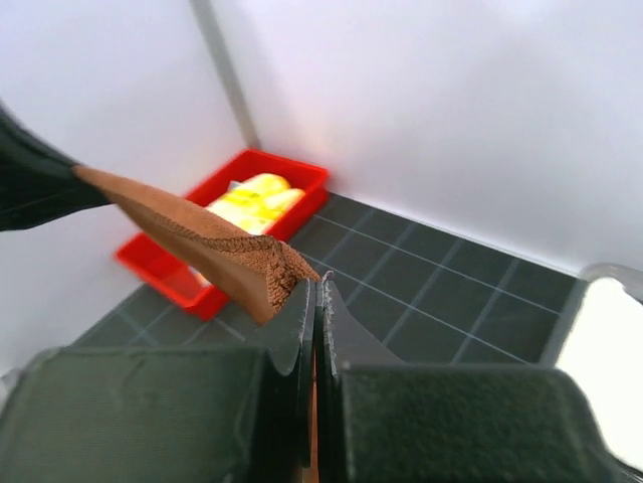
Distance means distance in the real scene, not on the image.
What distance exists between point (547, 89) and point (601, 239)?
0.263 m

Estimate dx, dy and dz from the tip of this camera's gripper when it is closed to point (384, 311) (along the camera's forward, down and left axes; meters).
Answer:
(0.553, 0.107, -0.112)

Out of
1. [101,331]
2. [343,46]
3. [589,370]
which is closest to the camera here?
[589,370]

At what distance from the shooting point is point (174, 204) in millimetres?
186

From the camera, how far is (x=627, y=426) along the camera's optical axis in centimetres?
47.0

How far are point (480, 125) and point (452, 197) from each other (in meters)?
0.166

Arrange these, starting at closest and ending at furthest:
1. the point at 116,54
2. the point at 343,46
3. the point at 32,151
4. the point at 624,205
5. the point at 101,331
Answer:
the point at 32,151 → the point at 624,205 → the point at 343,46 → the point at 116,54 → the point at 101,331

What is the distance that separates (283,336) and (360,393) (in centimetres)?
5.8

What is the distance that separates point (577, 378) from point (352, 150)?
0.575 m

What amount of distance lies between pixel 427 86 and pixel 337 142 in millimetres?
267

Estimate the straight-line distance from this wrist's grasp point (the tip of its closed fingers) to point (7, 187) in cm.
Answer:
25.8

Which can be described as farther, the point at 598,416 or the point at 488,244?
the point at 488,244

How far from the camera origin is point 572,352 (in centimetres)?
51.0

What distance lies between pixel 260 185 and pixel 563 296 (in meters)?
0.682

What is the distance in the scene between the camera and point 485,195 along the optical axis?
2.309ft

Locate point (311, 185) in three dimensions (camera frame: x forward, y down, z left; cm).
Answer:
(88.2, -12.4, 2.5)

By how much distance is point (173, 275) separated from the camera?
0.879 metres

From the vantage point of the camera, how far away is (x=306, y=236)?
88.2 cm

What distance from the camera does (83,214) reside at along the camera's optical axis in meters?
0.795

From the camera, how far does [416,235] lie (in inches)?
32.05

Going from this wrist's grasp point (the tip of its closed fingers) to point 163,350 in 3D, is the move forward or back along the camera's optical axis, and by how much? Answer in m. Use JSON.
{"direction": "back", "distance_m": 0.115}

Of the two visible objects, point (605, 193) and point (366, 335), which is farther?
point (605, 193)

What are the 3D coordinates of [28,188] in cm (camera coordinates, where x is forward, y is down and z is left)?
(28.3, -3.8, 21.4)

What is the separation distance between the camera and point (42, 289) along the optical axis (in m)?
0.781

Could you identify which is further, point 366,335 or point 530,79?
point 530,79

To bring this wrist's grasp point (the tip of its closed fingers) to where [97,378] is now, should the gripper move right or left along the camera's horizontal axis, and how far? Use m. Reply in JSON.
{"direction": "left", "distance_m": 0.016}

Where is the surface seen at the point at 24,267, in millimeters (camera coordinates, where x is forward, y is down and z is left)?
(744, 50, 571)
